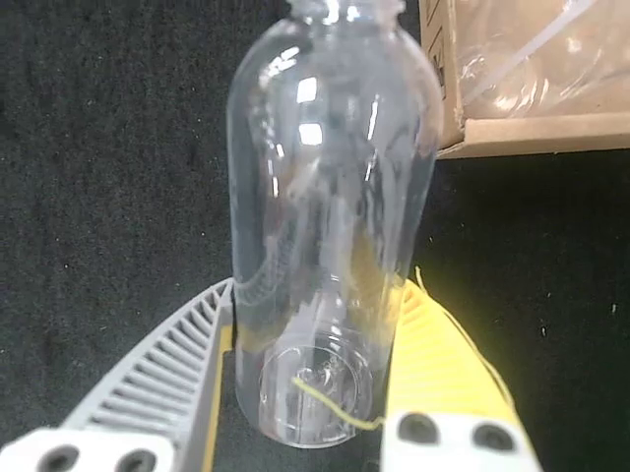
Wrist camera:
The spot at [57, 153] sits 8.3 inches from the camera.
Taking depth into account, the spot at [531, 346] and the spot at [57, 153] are 9.0 inches apart.
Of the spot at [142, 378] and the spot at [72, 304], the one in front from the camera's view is the spot at [142, 378].
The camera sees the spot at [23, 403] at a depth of 8.2 inches.
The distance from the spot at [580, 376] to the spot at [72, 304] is 8.8 inches.
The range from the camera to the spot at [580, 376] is 7.3 inches.
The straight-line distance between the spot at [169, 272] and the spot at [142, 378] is 4.6 inches.
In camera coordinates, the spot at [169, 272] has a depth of 8.0 inches.
